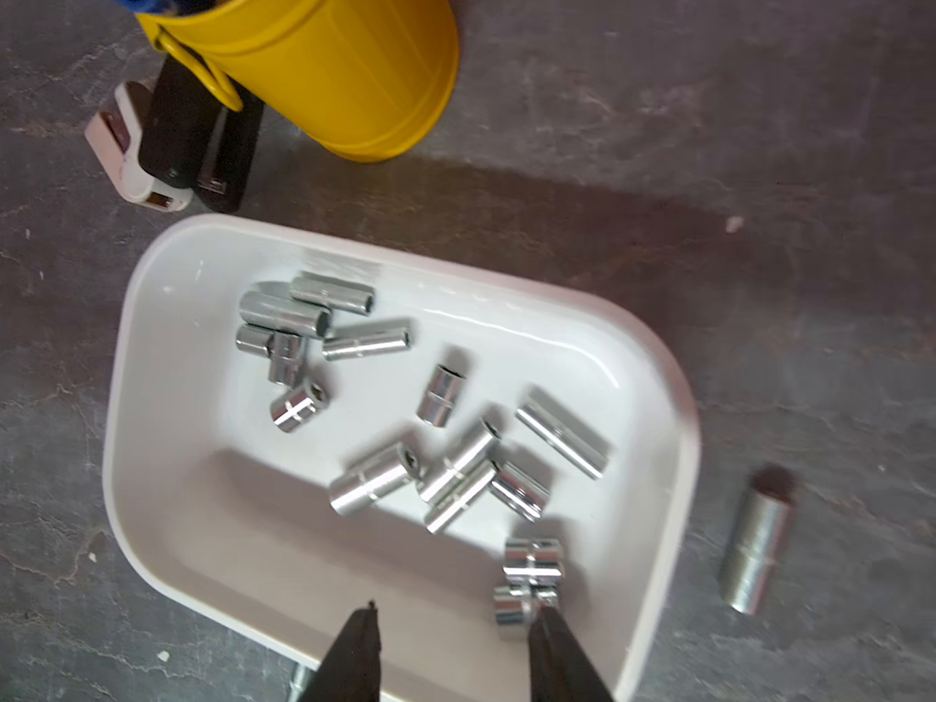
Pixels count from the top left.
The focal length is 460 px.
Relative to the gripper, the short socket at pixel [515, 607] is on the right.
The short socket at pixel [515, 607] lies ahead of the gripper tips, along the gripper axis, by 89 millimeters.
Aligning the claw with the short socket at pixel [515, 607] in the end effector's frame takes 31 millimeters to the right and 101 millimeters down.
